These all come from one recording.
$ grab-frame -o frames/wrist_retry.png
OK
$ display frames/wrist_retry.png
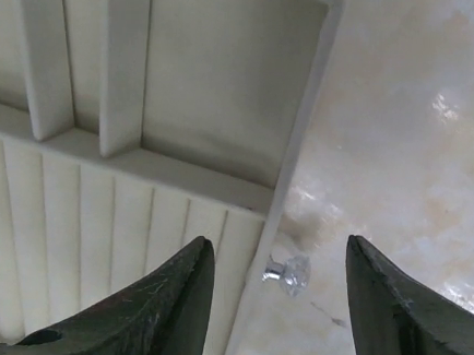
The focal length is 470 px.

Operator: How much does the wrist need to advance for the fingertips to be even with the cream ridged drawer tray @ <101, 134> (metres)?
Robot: 0.048
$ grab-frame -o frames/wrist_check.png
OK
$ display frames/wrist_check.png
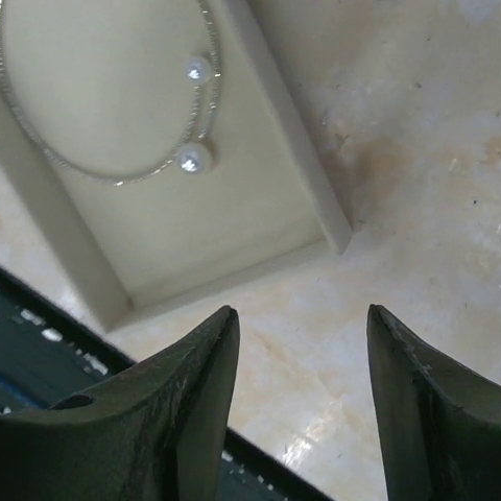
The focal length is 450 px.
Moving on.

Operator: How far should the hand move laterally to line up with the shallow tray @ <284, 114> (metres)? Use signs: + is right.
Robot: -0.008
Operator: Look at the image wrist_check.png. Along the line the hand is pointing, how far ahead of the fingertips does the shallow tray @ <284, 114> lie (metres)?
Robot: 0.081
